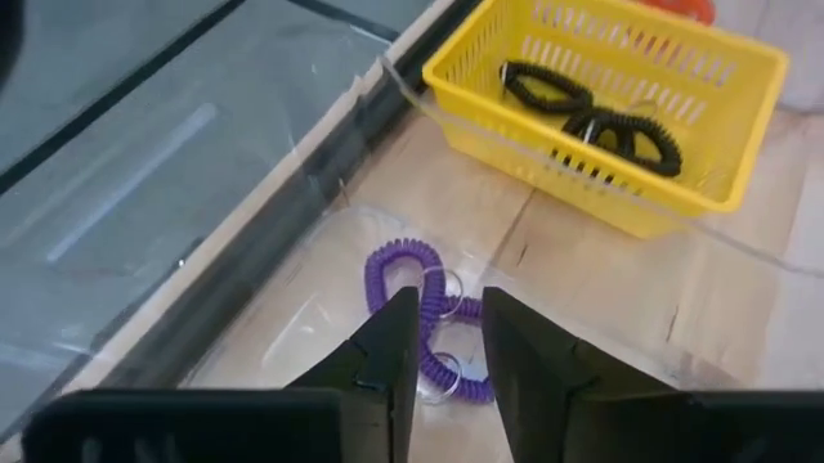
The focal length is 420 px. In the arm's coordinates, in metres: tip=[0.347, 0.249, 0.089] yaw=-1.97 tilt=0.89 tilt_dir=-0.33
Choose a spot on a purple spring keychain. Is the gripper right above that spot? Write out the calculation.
Purple spring keychain: at (439, 304)
Going straight down, the gripper lands at: (455, 382)
Error right in the picture ≈ -0.005 m
Error up in the picture ≈ 0.036 m
Picture right, in the arm's axes = (cos(yaw), sin(yaw)) = (cos(-1.97), sin(-1.97)) = (-0.389, -0.921)
Picture up, in the arm's axes = (-sin(yaw), cos(yaw)) = (0.921, -0.389)
Move = error right × picture right + error up × picture up = -0.005 × (-0.389, -0.921) + 0.036 × (0.921, -0.389) = (0.035, -0.009) m
Target = tip + move = (0.347, 0.249) + (0.035, -0.009) = (0.382, 0.240) m
Length of the move = √(0.035² + (-0.009)²) = 0.036 m
Lined up (within 0.02 m)? 0.036 ≥ 0.02, so no
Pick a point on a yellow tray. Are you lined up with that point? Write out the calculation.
Yellow tray: at (653, 62)
Going straight down, the gripper lands at: (455, 382)
Error right in the picture ≈ 0.125 m
Error up in the picture ≈ 0.173 m
Picture right, in the arm's axes = (cos(yaw), sin(yaw)) = (cos(-1.97), sin(-1.97)) = (-0.389, -0.921)
Picture up, in the arm's axes = (-sin(yaw), cos(yaw)) = (0.921, -0.389)
Move = error right × picture right + error up × picture up = 0.125 × (-0.389, -0.921) + 0.173 × (0.921, -0.389) = (0.111, -0.182) m
Target = tip + move = (0.347, 0.249) + (0.111, -0.182) = (0.458, 0.067) m
Length of the move = √(0.111² + (-0.182)²) = 0.213 m
Lined up (within 0.02 m)? 0.213 ≥ 0.02, so no
